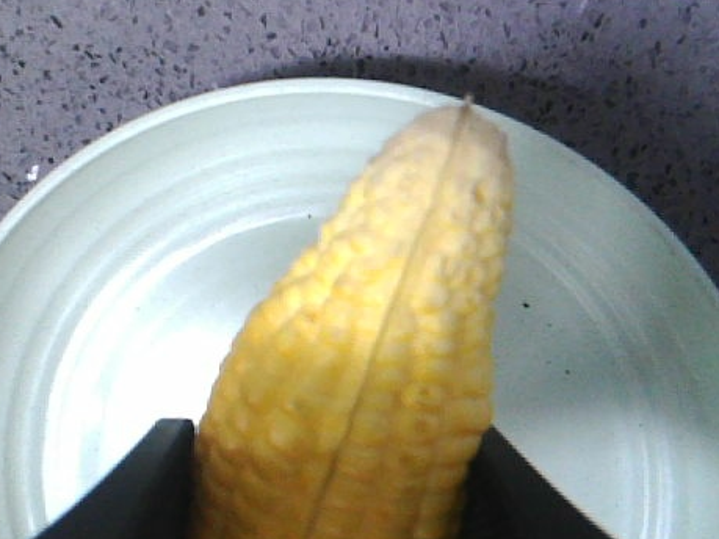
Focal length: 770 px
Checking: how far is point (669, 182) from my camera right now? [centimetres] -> Estimated at 18.8 cm.
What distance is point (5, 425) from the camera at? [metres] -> 0.192 m or so.
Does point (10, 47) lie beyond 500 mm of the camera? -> no
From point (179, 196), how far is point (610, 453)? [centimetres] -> Estimated: 11.6 cm.
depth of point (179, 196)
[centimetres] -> Depth: 18.0 cm.
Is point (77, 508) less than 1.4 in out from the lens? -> no
